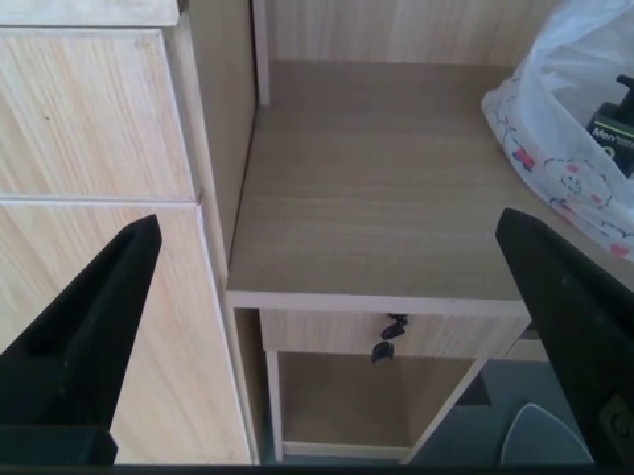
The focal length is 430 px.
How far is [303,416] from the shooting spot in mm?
899

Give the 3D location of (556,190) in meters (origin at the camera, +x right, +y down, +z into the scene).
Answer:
(0.262, -0.051, 0.499)

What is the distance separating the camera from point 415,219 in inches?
19.64

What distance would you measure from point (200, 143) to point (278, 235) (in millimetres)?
177

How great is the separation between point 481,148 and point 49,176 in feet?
1.66

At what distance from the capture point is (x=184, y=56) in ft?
0.85

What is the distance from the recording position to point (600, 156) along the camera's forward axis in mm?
451

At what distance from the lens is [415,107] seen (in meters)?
0.65

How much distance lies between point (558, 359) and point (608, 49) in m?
0.66

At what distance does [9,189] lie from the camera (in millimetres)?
329

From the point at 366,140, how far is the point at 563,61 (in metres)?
0.30

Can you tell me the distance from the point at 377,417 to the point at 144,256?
2.940 ft

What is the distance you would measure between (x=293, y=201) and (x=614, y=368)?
17.08 inches

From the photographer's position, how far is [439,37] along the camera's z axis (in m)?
0.70

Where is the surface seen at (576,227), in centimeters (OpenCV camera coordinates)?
(28.5, -1.0, 50.2)

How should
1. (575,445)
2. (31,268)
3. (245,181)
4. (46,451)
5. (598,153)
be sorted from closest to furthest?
1. (46,451)
2. (31,268)
3. (598,153)
4. (245,181)
5. (575,445)

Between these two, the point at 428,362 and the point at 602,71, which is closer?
the point at 602,71

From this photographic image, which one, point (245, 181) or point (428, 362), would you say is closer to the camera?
point (245, 181)

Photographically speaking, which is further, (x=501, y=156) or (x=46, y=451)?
(x=501, y=156)

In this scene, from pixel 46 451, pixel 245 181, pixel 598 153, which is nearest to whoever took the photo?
pixel 46 451

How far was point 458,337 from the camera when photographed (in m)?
0.51

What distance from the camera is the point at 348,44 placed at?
2.329 feet

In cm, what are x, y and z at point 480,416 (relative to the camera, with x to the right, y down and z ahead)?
(38.5, 42.8, 105.9)
